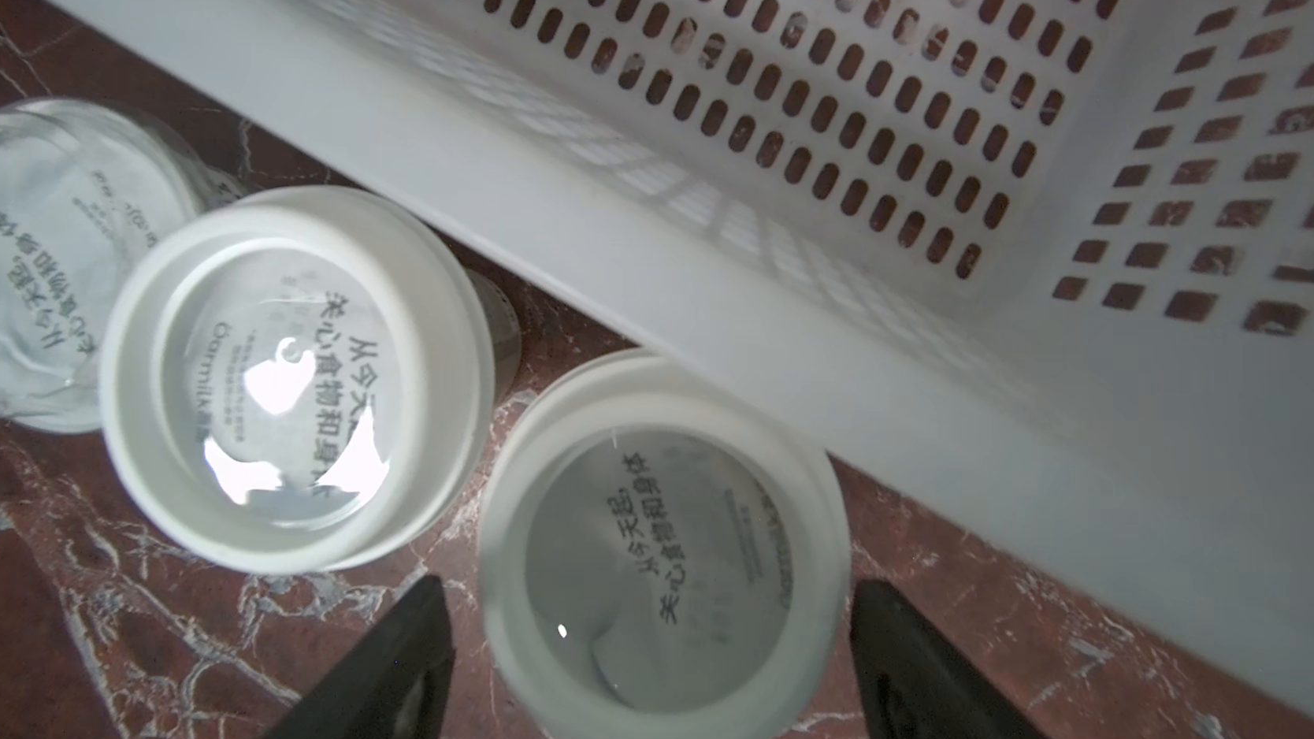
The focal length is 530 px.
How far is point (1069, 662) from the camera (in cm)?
16.6
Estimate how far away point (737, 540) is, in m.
0.09
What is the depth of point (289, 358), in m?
0.10
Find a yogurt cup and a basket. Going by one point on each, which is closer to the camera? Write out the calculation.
Yogurt cup: at (667, 525), depth ~ 9.5 cm
Basket: at (940, 128), depth ~ 15.7 cm
Comparison: 9.5 < 15.7
Closer to the camera: yogurt cup
